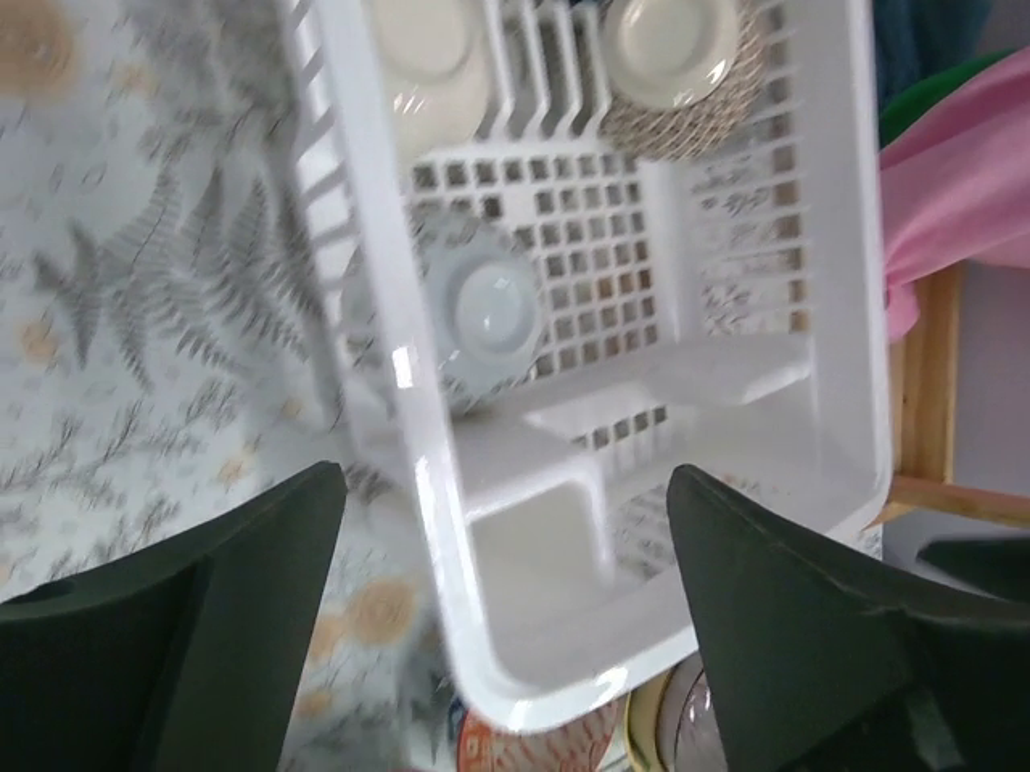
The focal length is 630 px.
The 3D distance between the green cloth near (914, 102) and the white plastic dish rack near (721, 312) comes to 22.9 cm.
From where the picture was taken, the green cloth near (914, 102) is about 47.5 cm away.
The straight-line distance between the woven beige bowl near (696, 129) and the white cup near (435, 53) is 16.4 cm.
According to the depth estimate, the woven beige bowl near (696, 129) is 35.9 cm from the camera.
